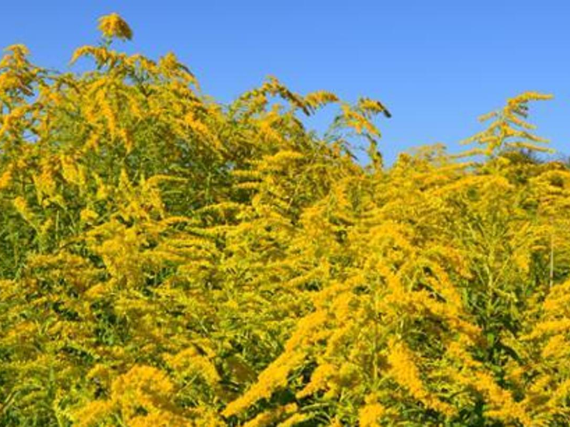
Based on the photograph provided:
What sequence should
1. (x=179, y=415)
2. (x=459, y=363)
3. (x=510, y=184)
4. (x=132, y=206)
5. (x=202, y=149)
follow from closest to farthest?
(x=179, y=415) < (x=459, y=363) < (x=132, y=206) < (x=510, y=184) < (x=202, y=149)

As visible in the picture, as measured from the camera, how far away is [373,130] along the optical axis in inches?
187

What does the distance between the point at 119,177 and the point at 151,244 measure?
0.38m

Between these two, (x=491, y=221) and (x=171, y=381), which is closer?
(x=171, y=381)

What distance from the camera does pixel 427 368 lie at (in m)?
2.47

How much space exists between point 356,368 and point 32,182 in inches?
83.3

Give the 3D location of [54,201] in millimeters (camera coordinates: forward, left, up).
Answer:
(3319, 895, 46)

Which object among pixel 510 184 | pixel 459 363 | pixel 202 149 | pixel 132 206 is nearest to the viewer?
pixel 459 363

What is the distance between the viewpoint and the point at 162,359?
239 cm

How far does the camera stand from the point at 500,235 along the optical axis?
3389 mm

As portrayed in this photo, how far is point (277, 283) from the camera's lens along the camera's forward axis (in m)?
2.70

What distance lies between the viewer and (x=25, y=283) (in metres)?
2.57

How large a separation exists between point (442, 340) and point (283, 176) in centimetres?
205

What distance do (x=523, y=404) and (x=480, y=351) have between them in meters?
0.58

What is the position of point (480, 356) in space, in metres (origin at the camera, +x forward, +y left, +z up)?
(2.89, -0.63, -0.47)

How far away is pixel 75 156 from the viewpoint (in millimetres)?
3791

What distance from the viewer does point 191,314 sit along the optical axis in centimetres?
251

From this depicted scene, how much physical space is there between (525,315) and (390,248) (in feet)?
2.18

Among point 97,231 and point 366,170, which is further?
point 366,170

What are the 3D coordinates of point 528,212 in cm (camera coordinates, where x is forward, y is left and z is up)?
(423, -115, 0)

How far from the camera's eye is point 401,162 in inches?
172

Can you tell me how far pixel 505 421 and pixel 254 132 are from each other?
292 cm

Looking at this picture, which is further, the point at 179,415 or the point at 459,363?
the point at 459,363
